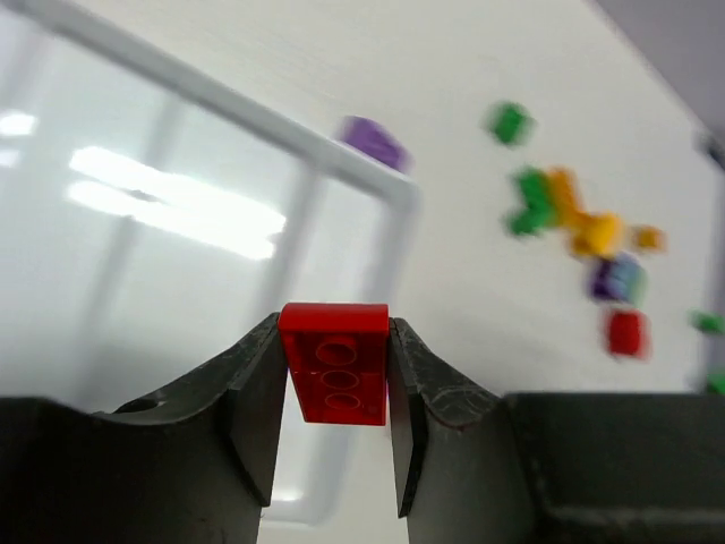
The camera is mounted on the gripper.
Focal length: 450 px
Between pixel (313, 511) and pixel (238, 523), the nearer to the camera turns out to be pixel (238, 523).
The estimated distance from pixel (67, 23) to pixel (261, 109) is 118 millimetres.
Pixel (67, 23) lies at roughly 257 millimetres from the camera.
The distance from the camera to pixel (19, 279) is 257 millimetres.
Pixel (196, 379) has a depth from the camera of 91 millimetres.
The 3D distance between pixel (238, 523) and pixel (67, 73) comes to 293 millimetres.
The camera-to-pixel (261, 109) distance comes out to 298 millimetres.
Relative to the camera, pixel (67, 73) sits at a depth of 269 millimetres.
